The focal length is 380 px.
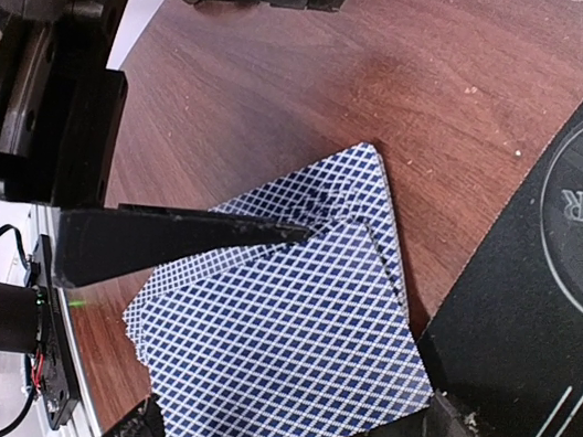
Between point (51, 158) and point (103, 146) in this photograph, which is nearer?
point (51, 158)

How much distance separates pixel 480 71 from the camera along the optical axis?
113 mm

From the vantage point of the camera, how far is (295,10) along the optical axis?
183mm

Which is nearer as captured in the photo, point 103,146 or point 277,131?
point 103,146

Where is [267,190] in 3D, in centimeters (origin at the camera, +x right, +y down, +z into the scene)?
(-0.9, -1.1, 14.8)

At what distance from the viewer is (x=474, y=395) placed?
89 mm

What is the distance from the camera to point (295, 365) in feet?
0.364

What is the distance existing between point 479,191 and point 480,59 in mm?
50

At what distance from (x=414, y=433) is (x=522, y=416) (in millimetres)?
33

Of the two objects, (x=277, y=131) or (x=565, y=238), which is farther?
(x=277, y=131)

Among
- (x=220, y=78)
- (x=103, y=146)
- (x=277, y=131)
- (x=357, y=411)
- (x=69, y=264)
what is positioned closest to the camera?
(x=69, y=264)

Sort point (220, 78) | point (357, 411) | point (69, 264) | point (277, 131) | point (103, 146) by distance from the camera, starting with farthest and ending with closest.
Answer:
1. point (220, 78)
2. point (277, 131)
3. point (103, 146)
4. point (357, 411)
5. point (69, 264)

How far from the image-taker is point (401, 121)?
0.421 ft

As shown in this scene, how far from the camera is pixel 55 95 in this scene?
0.297ft

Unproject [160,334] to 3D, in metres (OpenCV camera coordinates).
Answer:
(-0.053, 0.047, 0.141)

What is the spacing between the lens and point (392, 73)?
0.135 metres

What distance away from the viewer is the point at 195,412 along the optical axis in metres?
0.118

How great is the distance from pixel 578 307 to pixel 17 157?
0.489 feet

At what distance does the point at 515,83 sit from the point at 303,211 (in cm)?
8.8

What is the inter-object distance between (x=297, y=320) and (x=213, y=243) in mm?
39

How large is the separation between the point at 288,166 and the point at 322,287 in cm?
5.9

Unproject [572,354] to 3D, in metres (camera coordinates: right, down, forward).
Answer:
(0.074, 0.036, 0.075)

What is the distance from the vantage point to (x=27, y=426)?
0.988 feet
